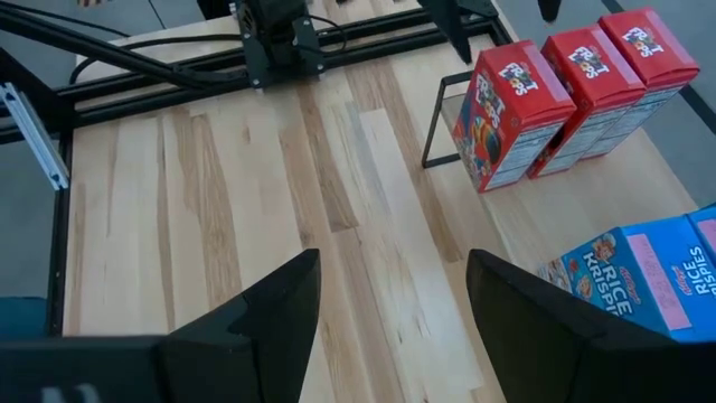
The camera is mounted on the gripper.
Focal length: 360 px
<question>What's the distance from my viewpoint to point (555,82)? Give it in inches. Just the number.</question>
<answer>10.4</answer>
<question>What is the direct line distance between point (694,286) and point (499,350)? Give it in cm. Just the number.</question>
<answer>19.5</answer>
